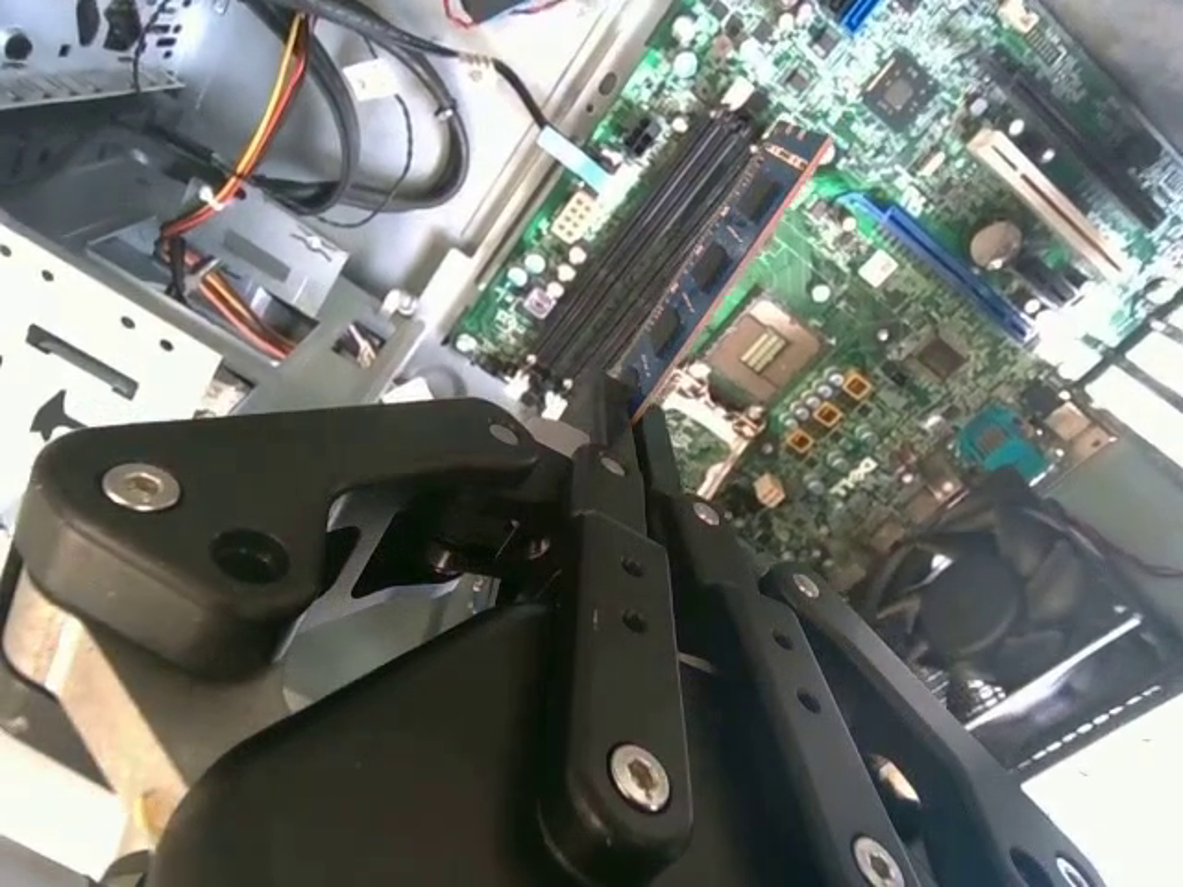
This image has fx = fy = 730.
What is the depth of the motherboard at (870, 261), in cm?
32.1
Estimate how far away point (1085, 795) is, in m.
0.239
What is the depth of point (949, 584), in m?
0.294
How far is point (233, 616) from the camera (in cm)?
6.4
